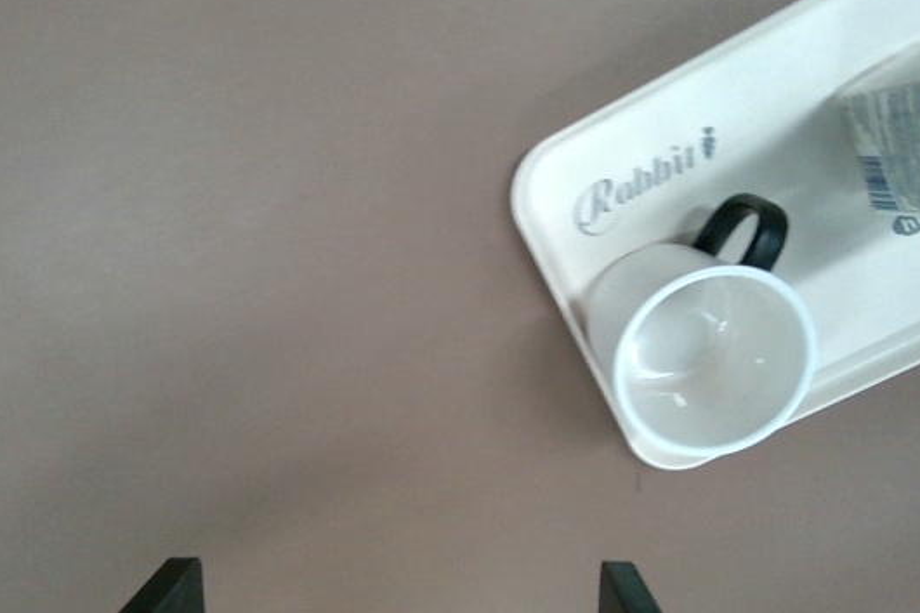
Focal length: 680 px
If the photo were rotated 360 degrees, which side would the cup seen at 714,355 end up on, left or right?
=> right
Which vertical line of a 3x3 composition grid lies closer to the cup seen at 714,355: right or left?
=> right
